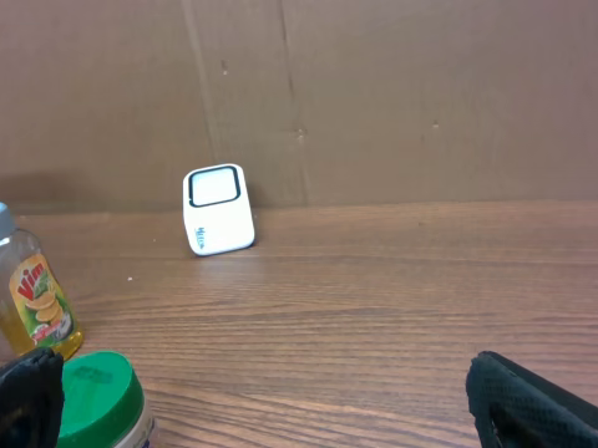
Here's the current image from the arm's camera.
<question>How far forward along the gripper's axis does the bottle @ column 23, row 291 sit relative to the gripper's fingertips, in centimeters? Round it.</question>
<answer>Around 23 centimeters</answer>
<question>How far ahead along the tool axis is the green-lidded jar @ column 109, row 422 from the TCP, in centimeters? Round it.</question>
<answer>Around 9 centimeters</answer>
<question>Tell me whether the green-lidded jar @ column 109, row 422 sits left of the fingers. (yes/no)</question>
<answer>Yes</answer>
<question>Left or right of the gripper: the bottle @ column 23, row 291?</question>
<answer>Left</answer>
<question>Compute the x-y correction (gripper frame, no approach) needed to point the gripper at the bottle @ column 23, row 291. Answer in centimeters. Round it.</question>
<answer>Left 23 centimeters, down 14 centimeters</answer>
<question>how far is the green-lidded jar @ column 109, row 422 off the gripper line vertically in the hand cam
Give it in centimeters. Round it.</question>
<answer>Down 13 centimeters</answer>
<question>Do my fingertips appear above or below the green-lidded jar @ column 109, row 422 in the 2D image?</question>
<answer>Above</answer>
